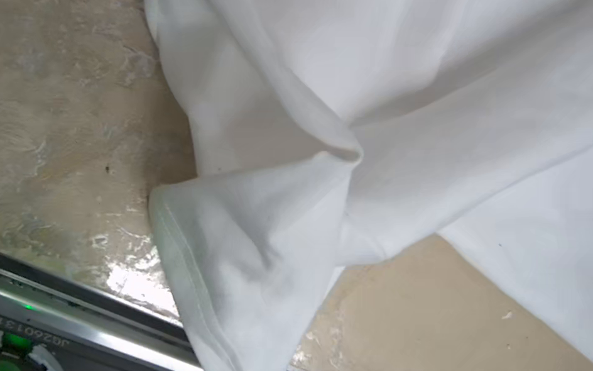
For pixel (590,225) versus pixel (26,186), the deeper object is pixel (590,225).
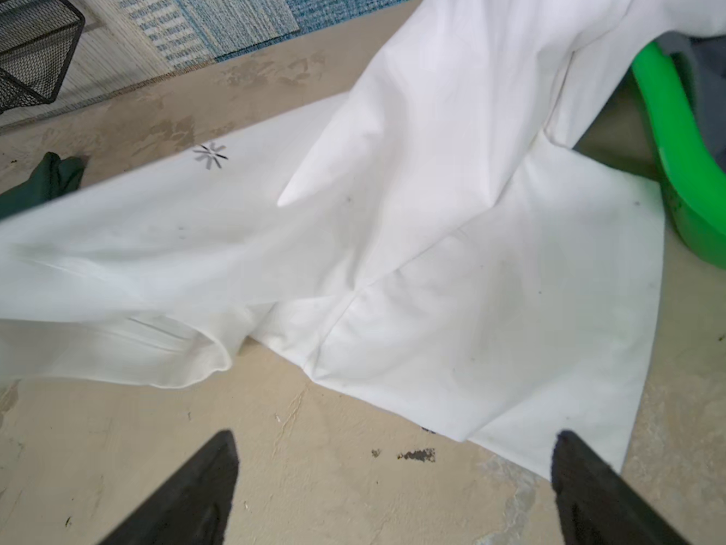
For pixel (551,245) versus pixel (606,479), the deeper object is pixel (551,245).
